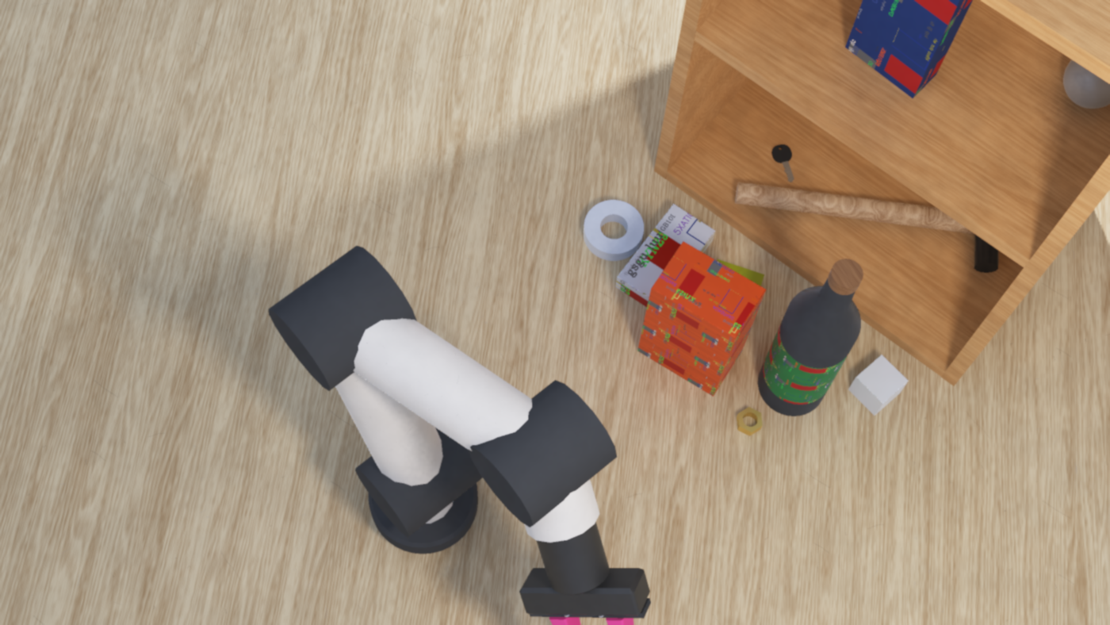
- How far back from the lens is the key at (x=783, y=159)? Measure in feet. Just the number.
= 6
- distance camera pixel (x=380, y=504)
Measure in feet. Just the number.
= 5
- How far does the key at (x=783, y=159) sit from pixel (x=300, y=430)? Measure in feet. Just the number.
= 2
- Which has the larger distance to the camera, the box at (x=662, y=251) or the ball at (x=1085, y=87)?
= box
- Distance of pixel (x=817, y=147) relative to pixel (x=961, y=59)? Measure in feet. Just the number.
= 1
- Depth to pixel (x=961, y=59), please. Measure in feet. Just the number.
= 5
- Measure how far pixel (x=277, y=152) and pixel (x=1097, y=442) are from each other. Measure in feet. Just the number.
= 3
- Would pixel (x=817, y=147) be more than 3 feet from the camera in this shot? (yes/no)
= Yes.
